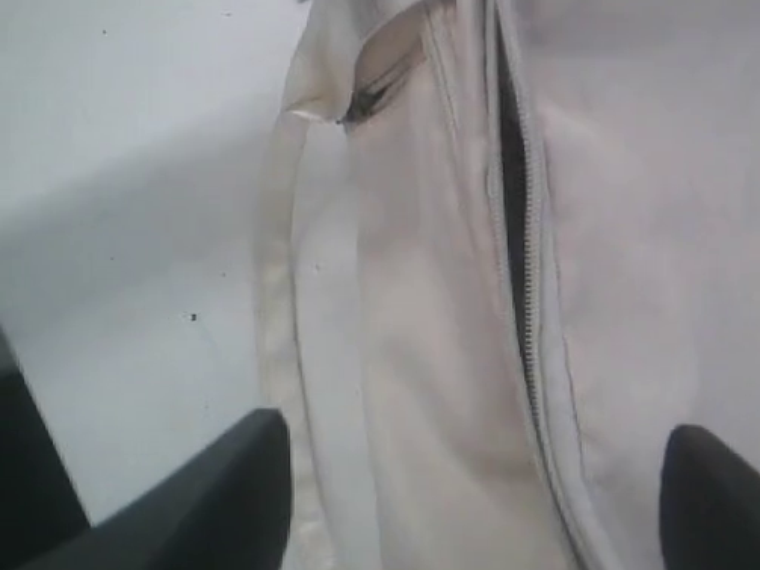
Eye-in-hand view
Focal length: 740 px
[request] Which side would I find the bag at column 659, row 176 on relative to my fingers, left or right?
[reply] Right
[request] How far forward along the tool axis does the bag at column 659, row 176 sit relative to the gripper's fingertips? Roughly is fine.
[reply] 167 mm
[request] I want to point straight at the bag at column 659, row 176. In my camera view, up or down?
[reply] Up
